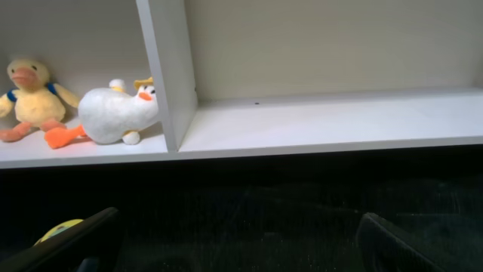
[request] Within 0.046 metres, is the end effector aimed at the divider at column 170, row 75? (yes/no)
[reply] no
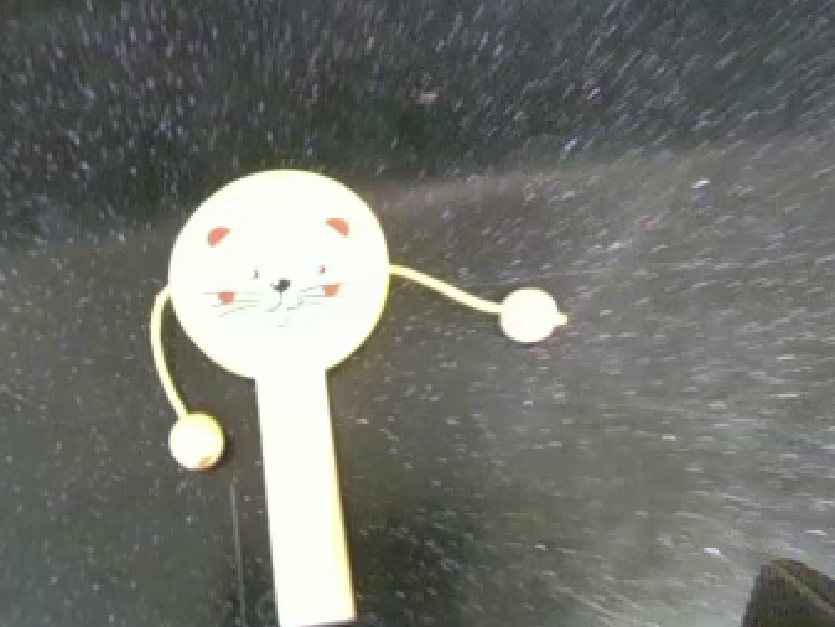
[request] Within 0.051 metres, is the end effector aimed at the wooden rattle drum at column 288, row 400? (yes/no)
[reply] yes
